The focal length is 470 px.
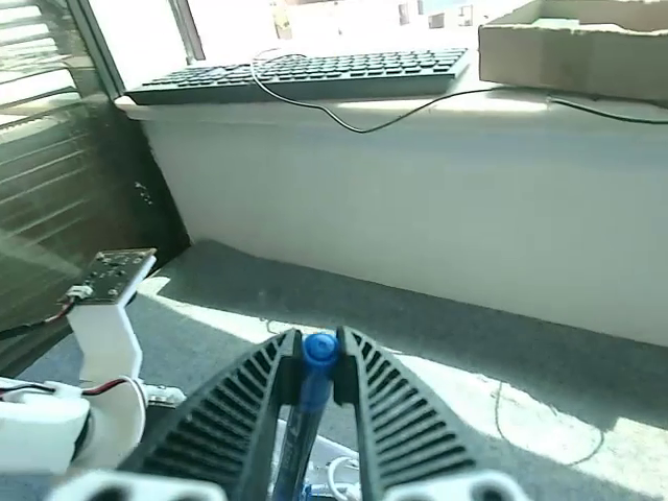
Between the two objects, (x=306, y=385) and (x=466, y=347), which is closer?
(x=306, y=385)

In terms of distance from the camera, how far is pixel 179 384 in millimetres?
584

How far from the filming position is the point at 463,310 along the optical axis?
1.974ft

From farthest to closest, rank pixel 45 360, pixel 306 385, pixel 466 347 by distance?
pixel 45 360 > pixel 466 347 > pixel 306 385

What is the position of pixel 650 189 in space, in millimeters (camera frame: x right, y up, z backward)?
(273, 55, -423)

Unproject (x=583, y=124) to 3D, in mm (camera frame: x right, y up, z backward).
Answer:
(198, 105, -393)

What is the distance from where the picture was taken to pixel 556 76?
1.316ft

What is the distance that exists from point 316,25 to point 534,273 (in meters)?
0.720

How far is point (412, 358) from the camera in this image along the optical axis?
0.551 meters

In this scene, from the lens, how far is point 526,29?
0.394m

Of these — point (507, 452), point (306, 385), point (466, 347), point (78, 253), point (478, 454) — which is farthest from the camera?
point (78, 253)

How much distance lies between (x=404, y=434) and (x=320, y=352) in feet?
0.121

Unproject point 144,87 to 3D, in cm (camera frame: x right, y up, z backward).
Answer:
(-27.1, 22.0, -63.5)

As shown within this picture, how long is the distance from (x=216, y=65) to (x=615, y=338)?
625 millimetres

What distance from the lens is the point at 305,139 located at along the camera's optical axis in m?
0.596

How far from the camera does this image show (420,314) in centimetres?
61.0

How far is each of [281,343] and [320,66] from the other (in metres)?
0.486

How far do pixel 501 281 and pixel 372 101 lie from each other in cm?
26.2

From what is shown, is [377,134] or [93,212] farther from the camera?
[93,212]

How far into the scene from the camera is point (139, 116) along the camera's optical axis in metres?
0.687

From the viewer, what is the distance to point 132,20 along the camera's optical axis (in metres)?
0.731

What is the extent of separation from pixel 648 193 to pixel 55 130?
750 mm

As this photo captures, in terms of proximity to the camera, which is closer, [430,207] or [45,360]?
[430,207]
